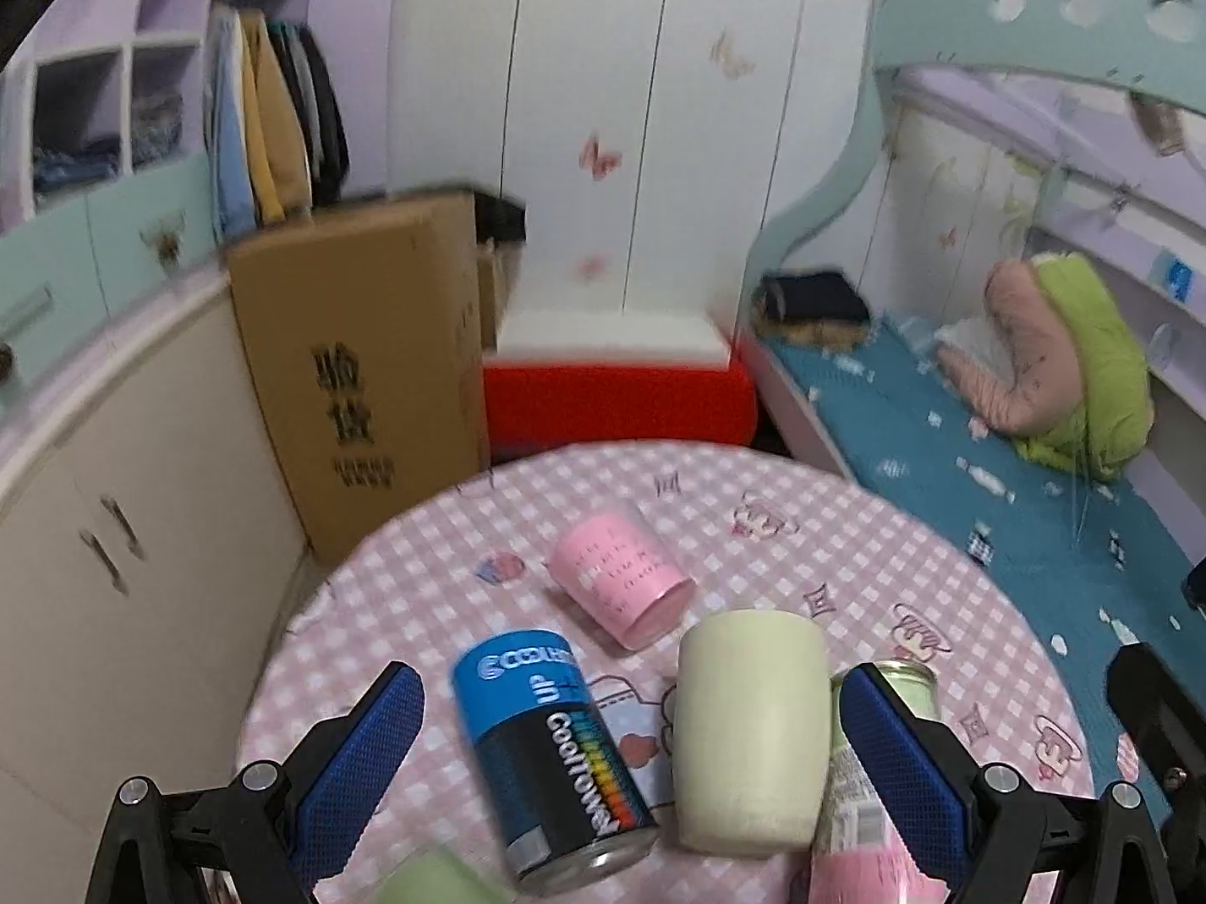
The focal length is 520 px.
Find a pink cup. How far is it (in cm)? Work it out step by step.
Position in the image: (611, 561)
Opposite edges: (578, 524), (667, 631)
Size in pixels = sqrt((667 - 578)**2 + (631 - 524)**2) = 139 px
Actual size ~ 8.1 cm
Depth = focal length * actual size / size in pixels = 520 * 8.1 / 139 = 30.3 cm
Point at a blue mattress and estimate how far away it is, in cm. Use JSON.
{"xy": [902, 451], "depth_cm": 103.1}
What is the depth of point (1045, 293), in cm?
99.9
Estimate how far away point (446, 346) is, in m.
0.85
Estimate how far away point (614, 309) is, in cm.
154.4
